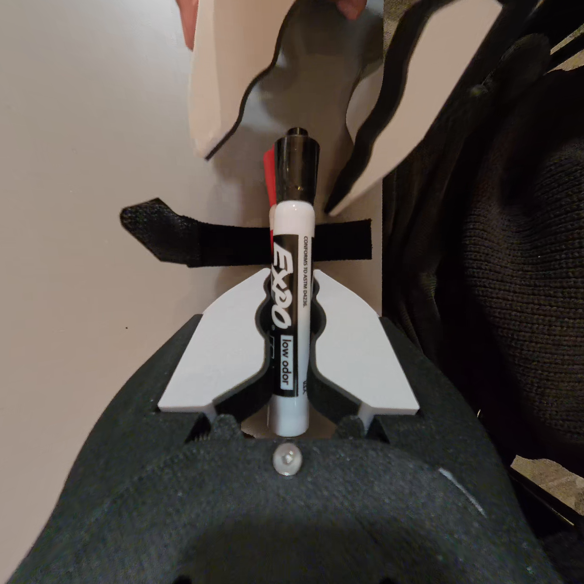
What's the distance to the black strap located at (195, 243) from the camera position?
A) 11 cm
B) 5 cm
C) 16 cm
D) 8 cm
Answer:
A
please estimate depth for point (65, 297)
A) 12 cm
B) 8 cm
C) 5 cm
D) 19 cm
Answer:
A
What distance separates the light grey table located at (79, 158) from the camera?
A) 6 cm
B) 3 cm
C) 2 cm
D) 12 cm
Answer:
D
